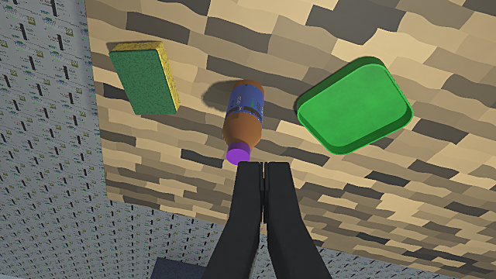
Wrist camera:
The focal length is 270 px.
I need to move sideways to line up with the bottle, and the move is 17 mm left.
The horizontal offset in the image from the tool tip to the sponge is 165 mm left.
The along-axis distance from the fingertips to the tray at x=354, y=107 works out to 297 mm.
Lining my fingers up with the tray takes a sideways move of 162 mm right.
The straight-line distance between the gripper tips and the spot at x=435, y=111 is 444 mm.
